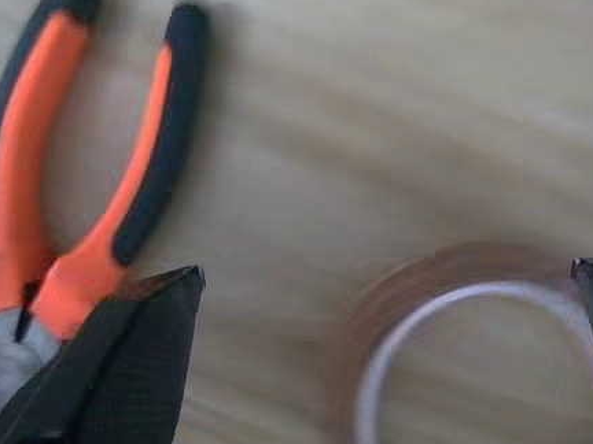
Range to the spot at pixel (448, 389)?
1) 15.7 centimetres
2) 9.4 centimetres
1
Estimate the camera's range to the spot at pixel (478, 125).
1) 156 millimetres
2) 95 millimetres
1
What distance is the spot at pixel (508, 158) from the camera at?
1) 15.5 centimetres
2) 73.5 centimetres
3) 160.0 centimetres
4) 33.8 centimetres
1
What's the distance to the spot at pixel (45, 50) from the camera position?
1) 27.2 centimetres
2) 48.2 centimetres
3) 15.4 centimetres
3
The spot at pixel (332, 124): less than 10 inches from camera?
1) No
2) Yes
2
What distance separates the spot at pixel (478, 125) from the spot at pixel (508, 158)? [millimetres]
13 millimetres
